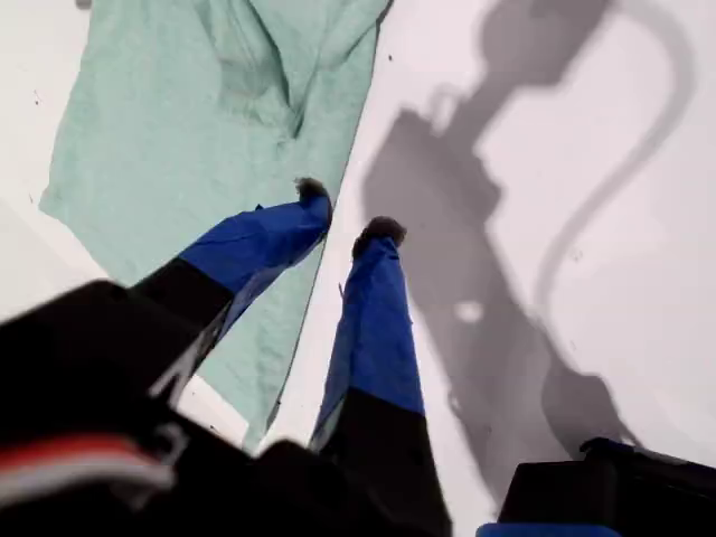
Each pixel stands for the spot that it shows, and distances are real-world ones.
Input: Distance of pixel (597, 76) relative to pixel (510, 120)?
Output: 3.8 cm
Input: From this vantage point, how far off is pixel (401, 179)?
Output: 27.8 cm
Input: Where along the depth axis is pixel (480, 316), counting from the camera?
Output: 27.4 cm
Input: does the camera sit more than 40 cm from pixel (510, 120)
True or false?
Output: False
Input: Pixel (480, 316) from pixel (429, 184), distance?
Output: 7.1 cm
